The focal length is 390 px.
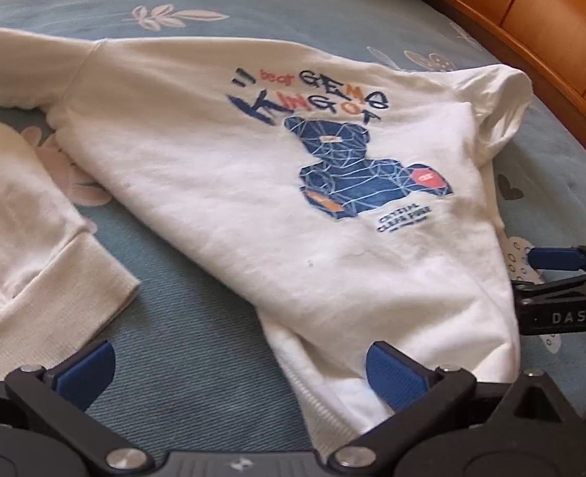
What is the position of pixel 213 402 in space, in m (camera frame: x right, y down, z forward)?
(-0.034, 0.073, 0.160)

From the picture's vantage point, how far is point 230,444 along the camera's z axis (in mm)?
151

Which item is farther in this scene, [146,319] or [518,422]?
[146,319]

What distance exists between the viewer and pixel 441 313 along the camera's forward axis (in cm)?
17.0

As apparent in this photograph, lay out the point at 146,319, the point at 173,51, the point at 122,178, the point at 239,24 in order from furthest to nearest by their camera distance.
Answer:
the point at 239,24 → the point at 173,51 → the point at 122,178 → the point at 146,319

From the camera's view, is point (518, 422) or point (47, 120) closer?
point (518, 422)

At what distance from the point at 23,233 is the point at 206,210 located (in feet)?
0.341

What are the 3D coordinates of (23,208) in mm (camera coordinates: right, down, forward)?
(-152, -19, 182)

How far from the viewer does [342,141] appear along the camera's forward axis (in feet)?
0.949

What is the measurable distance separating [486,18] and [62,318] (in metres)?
0.988

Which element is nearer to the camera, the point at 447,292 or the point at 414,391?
the point at 414,391

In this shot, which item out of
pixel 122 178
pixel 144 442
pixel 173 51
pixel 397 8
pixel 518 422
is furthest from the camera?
pixel 397 8

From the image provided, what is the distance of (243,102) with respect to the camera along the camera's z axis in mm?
277

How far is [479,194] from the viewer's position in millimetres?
247

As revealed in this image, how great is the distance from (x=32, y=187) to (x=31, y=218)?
24 millimetres

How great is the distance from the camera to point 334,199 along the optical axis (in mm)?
237

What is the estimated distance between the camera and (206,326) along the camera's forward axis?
180 mm

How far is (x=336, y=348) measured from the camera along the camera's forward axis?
0.165 meters

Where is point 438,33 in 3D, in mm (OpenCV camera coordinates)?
(307, -414, 675)

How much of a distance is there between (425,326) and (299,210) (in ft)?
0.292

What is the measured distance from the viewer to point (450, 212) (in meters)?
0.222

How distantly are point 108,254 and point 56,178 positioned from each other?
7.8 centimetres

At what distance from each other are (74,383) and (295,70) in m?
0.293
